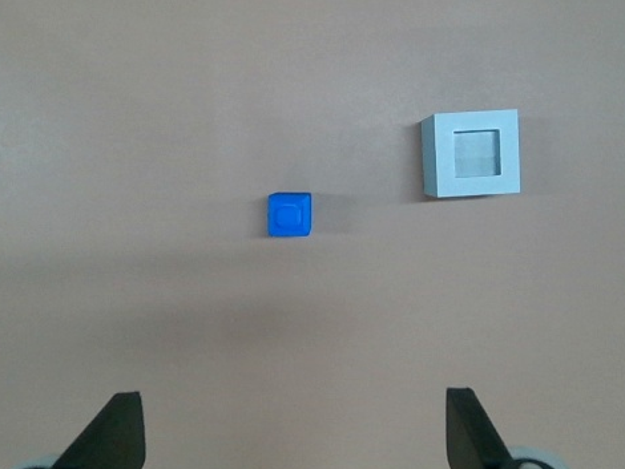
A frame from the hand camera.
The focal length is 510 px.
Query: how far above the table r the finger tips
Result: 18.7 in
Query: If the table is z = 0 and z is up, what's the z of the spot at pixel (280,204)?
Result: 2.8 in
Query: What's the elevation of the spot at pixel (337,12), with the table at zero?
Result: 0.0 in
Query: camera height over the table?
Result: 24.6 in
